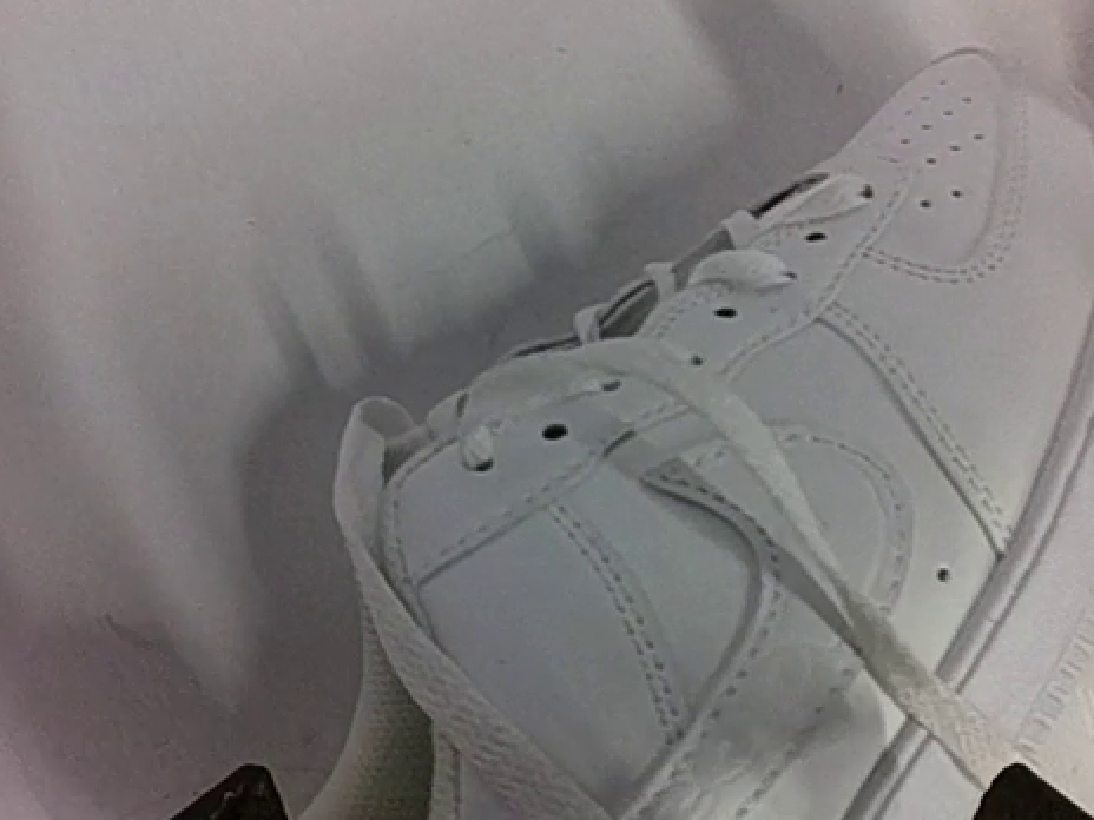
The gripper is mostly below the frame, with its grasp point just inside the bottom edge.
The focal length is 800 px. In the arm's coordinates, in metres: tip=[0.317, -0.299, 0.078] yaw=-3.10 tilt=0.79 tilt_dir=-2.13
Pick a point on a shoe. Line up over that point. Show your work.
Shoe: at (741, 571)
Going straight down, the gripper lands at: (642, 815)
Error right in the image ≈ 0.013 m
Error up in the image ≈ 0.032 m
Image right, in the arm's axes = (cos(yaw), sin(yaw)) = (cos(-3.10), sin(-3.10)) = (-0.999, -0.042)
Image up, in the arm's axes = (-sin(yaw), cos(yaw)) = (0.042, -0.999)
Move = error right · image right + error up · image up = 0.013 · (-0.999, -0.042) + 0.032 · (0.042, -0.999) = (-0.012, -0.033) m
New position = tip + move = (0.317, -0.299) + (-0.012, -0.033) = (0.305, -0.332) m
Length of the move = √((-0.012)² + (-0.033)²) = 0.035 m
Lined up before moving (within 0.02 m)? 0.035 ≥ 0.02, so no
